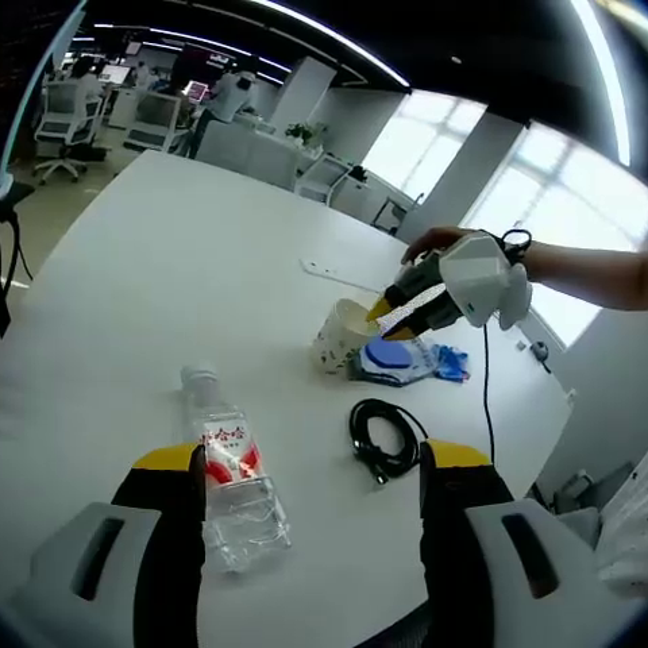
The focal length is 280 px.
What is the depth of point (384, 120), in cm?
385.5
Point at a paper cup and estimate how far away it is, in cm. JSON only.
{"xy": [346, 331], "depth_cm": 32.3}
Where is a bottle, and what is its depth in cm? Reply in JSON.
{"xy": [246, 527], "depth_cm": 15.5}
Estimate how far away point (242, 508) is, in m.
0.158
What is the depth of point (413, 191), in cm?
336.2
